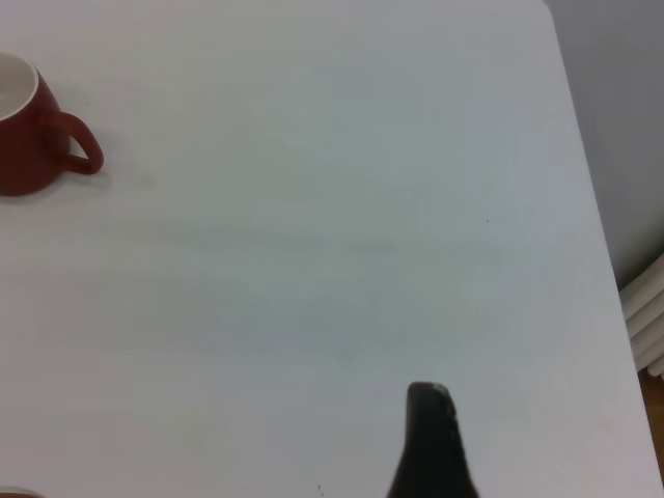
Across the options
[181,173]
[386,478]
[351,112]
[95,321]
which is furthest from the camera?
[351,112]

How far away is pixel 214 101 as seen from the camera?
61.1 centimetres

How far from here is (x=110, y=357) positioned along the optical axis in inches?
18.81

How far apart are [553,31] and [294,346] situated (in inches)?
18.55

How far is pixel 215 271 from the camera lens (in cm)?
52.1

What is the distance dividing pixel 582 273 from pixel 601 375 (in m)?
0.092

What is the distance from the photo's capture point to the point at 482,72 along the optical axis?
2.176 feet

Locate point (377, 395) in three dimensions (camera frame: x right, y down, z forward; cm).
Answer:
(3.9, 10.8, 48.2)

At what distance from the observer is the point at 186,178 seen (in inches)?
22.19

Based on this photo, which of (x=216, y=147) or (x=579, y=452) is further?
(x=216, y=147)

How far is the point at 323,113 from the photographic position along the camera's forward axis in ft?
2.021

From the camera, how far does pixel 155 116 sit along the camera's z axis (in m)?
0.595

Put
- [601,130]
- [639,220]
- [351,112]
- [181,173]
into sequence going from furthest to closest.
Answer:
[639,220]
[601,130]
[351,112]
[181,173]

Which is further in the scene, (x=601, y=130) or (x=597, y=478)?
(x=601, y=130)

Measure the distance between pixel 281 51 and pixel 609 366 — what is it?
429 millimetres

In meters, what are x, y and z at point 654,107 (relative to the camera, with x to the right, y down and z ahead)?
(0.428, -0.192, 0.832)

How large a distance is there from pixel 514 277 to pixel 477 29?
306mm

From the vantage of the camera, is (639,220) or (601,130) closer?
(601,130)

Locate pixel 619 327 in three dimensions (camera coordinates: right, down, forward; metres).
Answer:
(0.244, 0.061, 0.530)

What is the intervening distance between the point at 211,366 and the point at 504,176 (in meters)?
0.322

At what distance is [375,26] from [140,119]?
0.890ft

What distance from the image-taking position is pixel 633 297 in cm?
109.2

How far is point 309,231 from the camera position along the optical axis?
548 mm
